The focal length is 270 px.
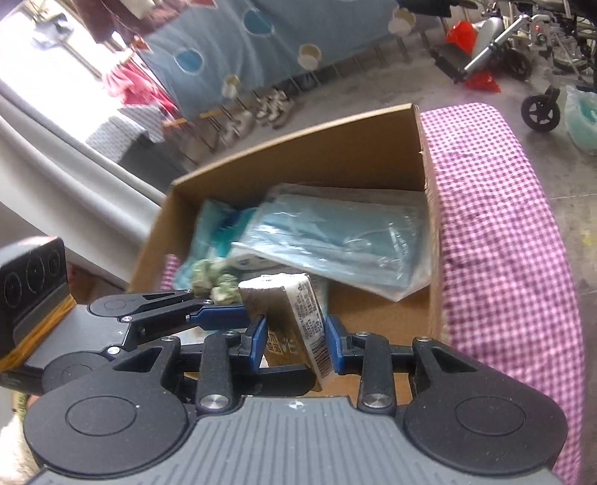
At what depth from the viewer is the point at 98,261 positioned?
0.981 metres

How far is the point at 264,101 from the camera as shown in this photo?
4.913 ft

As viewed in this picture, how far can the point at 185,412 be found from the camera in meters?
0.052

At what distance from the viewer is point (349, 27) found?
3.445ft

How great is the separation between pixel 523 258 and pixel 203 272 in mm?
345

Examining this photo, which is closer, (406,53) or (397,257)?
(397,257)

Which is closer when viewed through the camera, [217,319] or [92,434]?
[92,434]

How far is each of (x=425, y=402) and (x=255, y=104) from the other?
1.861 meters

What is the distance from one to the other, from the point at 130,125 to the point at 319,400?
4.908ft

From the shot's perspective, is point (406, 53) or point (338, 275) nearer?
point (338, 275)

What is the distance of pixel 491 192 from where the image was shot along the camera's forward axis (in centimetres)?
24.4

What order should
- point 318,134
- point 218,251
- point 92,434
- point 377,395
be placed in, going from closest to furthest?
1. point 92,434
2. point 377,395
3. point 318,134
4. point 218,251

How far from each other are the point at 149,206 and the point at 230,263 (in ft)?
3.173

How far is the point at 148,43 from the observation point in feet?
3.829

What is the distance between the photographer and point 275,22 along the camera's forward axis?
107.0 centimetres

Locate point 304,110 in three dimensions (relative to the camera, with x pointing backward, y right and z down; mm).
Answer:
(-1378, 41, -785)

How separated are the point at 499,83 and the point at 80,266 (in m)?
2.076

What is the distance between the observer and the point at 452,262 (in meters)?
0.238

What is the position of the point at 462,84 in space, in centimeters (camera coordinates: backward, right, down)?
(-90.2, 72.9, -75.0)

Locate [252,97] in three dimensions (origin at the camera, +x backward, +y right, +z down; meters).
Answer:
(-1.561, -0.281, -1.003)

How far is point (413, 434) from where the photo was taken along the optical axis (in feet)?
0.151

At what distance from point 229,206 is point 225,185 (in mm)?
39

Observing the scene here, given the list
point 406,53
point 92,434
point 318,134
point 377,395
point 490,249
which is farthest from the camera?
point 406,53
